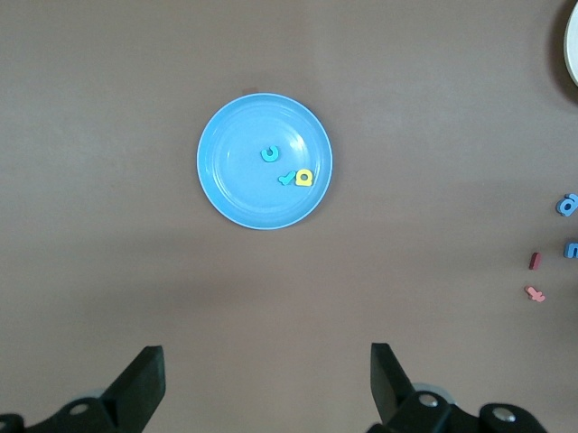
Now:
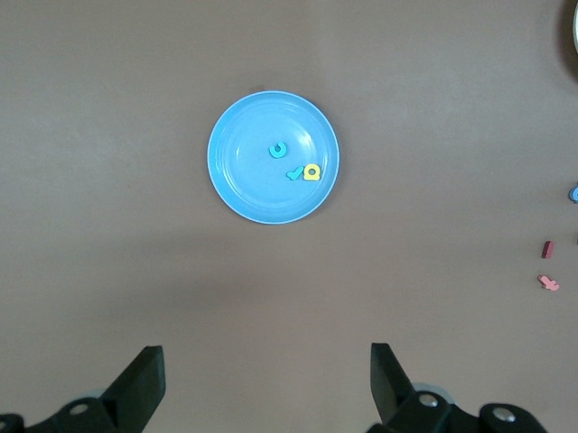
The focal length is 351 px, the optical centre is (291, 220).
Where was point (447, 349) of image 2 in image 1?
[435, 359]
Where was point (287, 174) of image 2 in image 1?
[279, 179]
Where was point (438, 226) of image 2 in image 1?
[429, 236]
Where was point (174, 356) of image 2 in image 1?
hidden
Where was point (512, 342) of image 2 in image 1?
[498, 352]
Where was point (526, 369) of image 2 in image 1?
[511, 379]
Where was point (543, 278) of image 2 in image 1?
[529, 289]
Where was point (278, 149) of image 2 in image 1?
[270, 153]
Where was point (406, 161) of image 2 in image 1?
[399, 169]
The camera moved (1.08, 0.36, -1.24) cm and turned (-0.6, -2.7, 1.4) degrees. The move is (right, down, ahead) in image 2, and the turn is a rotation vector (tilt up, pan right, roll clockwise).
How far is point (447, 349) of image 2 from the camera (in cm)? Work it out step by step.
Same point in image 1: (435, 359)
Lens distortion: small
Corrected for the turn = (435, 359) rotated by (0.6, 2.7, -1.4) degrees = (457, 354)
Parallax in x = 457 - 447 = 10 px
Pixels from centre = 457 - 291 = 166 px
Depth = (focal length * move right - pixels from centre * move ahead) / parallax = (351 * 1.08 - 166 * (-1.24)) / 10 = (379.08 - (-205.84)) / 10 = 584.92 / 10 = 58.5 cm
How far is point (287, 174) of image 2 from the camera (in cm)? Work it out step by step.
Same point in image 1: (279, 179)
Lens distortion: small
Corrected for the turn = (279, 179) rotated by (0.6, 2.7, -1.4) degrees = (294, 175)
Parallax in x = 294 - 287 = 7 px, too small to triangulate
Depth ≈ 54.4 cm
